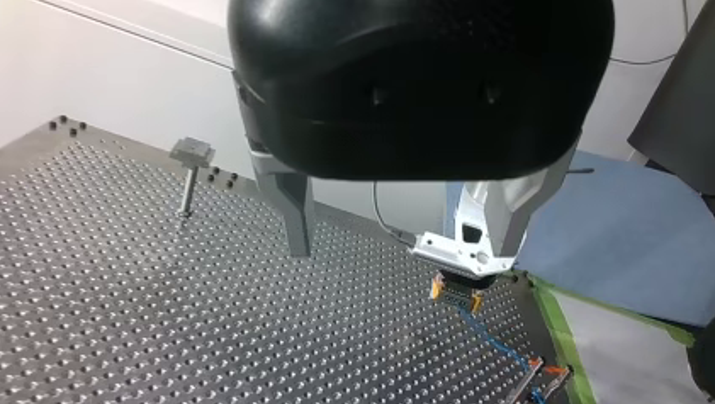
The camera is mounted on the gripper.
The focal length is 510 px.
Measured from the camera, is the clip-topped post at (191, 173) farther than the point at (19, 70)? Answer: No.
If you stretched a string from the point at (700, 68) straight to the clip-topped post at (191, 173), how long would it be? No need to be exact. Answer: 1180 mm.
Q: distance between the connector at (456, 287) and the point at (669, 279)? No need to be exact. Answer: 606 mm.
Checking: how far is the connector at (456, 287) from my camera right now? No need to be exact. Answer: 658 mm.
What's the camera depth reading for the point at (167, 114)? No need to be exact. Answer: 1277 mm.
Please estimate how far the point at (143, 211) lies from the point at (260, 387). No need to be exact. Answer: 310 mm.
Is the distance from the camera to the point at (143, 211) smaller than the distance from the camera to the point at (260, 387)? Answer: No.
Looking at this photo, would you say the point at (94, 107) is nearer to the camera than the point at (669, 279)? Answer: No.
